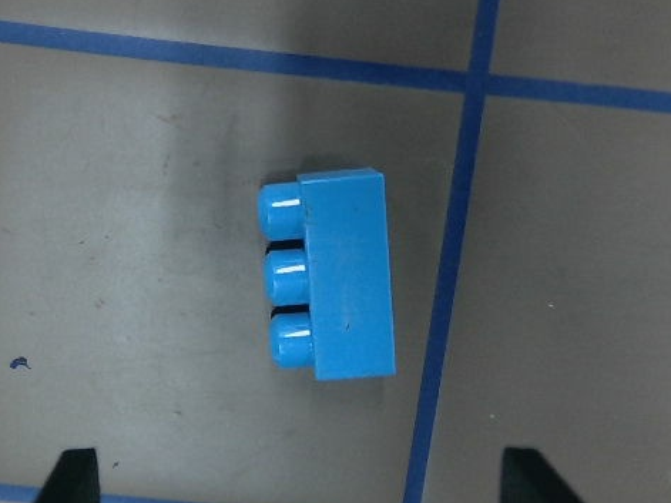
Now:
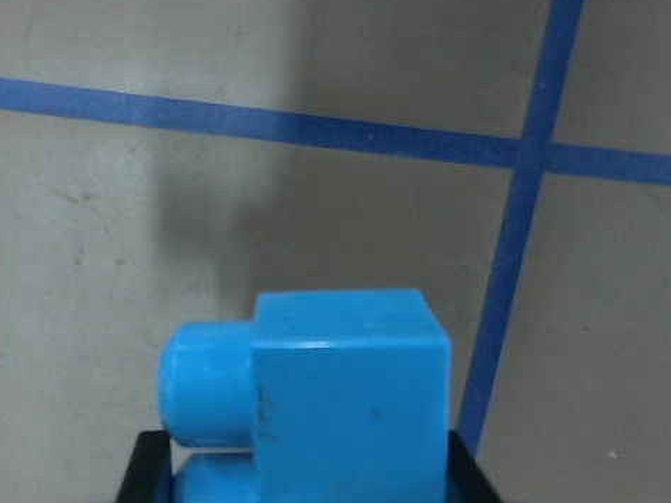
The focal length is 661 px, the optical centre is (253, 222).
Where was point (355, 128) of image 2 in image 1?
[357, 66]
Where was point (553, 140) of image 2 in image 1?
[490, 72]
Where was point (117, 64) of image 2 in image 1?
[196, 24]
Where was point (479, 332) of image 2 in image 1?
[448, 212]
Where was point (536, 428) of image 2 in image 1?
[492, 285]
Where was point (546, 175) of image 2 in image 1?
[487, 97]
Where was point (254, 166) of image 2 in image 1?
[288, 93]
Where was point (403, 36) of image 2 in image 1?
[387, 3]
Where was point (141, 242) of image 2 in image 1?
[210, 150]
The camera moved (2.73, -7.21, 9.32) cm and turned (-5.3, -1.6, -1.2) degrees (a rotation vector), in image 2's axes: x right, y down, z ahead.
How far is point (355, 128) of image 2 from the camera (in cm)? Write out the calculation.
Same point in image 1: (357, 66)
Lens distortion: small
Without the rotation = (357, 66) rotated by (5.3, 1.6, 1.2) degrees = (383, 1)
Parallax in y = 1 - 128 = -127 px
Pixels from centre = 1 - 222 = -221 px
Depth = (focal length * move down - pixels from centre * move ahead) / parallax = (661 * (-7.21) - (-221) * 9.32) / (-127) = (-4765.81 - (-2059.72)) / (-127) = -2706.09 / (-127) = 21.3 cm
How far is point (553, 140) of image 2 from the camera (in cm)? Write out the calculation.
Same point in image 1: (490, 72)
Lens distortion: small
Without the rotation = (490, 72) rotated by (5.3, 1.6, 1.2) degrees = (521, 10)
Parallax in y = 10 - 140 = -130 px
Pixels from centre = 10 - 222 = -212 px
Depth = (focal length * move down - pixels from centre * move ahead) / parallax = (661 * (-7.21) - (-212) * 9.32) / (-130) = (-4765.81 - (-1975.84)) / (-130) = -2789.97 / (-130) = 21.5 cm
